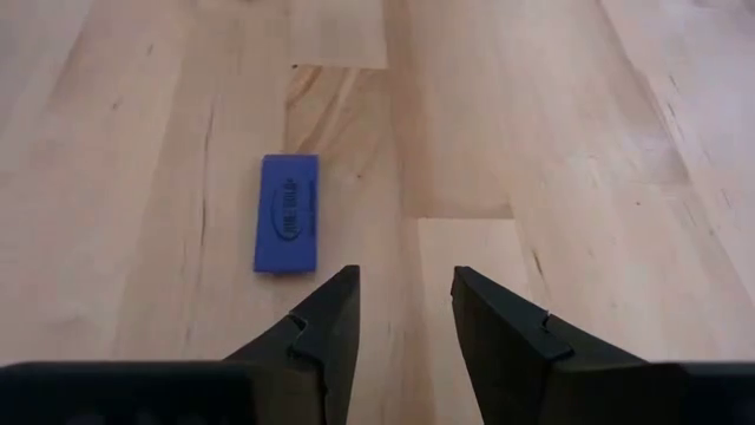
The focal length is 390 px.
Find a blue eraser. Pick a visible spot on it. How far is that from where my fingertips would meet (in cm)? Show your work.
Where the fingertips would meet: at (411, 280), depth: about 10.9 cm
Blue eraser: at (287, 217), depth: about 13.4 cm
Forward = object depth - fingertip depth = 13.4 - 10.9 = 2.5 cm
Right of the fingertips: about -4.1 cm
Down from the fingertips: about -1.7 cm
Total distance = sqrt(forward^2 + right^2 + down^2) = sqrt(2.5^2 + (-4.1)^2 + (-1.7)^2) = 5.1 cm
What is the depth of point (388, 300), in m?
0.132
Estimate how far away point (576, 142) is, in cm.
17.8
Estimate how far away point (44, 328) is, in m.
0.114
